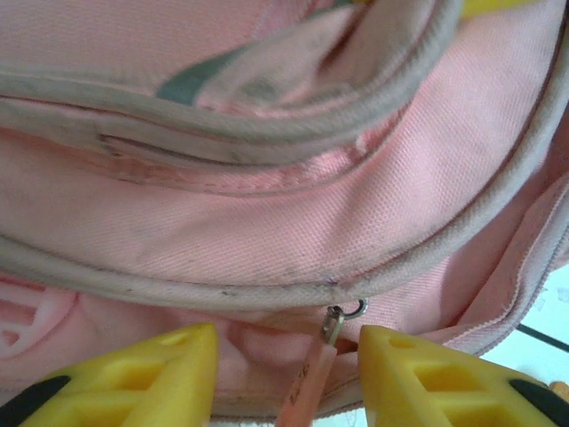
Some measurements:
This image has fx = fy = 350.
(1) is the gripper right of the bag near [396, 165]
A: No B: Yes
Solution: A
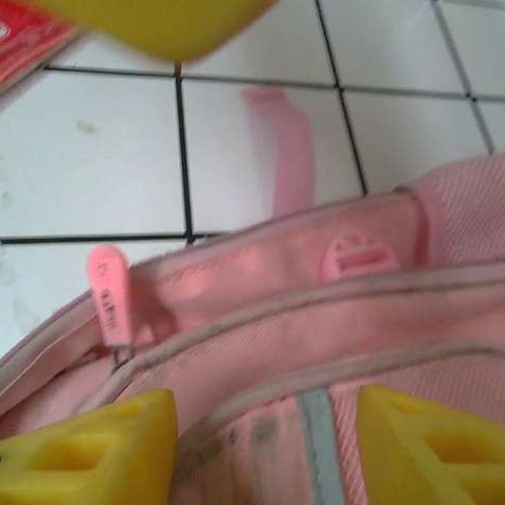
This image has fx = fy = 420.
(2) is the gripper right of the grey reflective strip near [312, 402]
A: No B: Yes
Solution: A
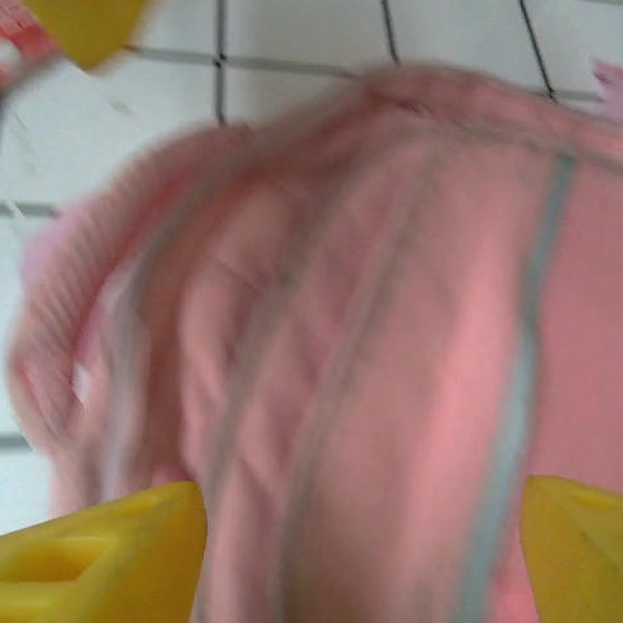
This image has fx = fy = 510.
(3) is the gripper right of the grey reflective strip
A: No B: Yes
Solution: A
